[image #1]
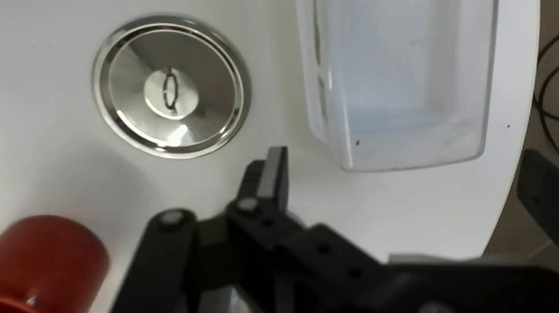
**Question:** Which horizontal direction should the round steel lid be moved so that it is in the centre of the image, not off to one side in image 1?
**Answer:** right

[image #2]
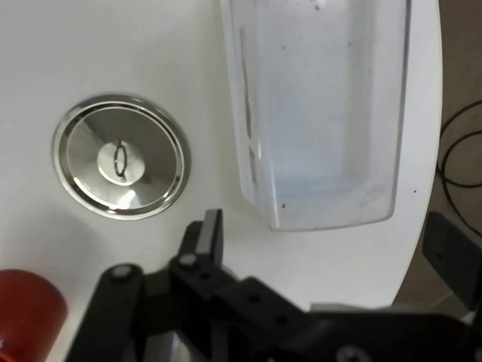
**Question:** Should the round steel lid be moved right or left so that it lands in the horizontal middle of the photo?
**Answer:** right

